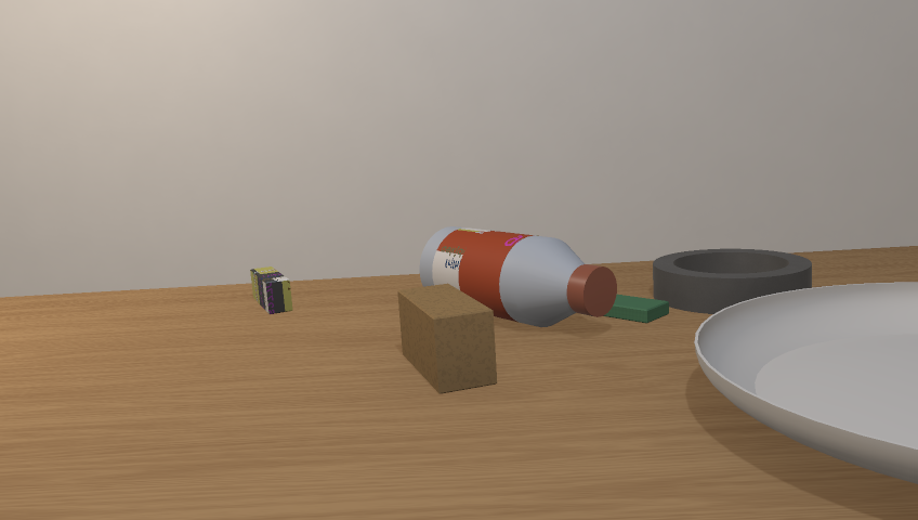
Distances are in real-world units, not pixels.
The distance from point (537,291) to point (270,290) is 21.3 cm.
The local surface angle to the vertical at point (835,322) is 60 deg.
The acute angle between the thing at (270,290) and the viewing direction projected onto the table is 24 deg.
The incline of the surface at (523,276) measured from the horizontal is 73 deg.
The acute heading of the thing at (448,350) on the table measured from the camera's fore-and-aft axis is 18 deg.
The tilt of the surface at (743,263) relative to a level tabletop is 90 deg.
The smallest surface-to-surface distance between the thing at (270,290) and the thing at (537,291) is 10.1 cm.
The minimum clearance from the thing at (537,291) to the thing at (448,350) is 4.0 cm.
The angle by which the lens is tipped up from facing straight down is 79 deg.
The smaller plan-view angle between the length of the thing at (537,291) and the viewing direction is 38 deg.
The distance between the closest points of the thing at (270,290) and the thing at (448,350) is 15.6 cm.
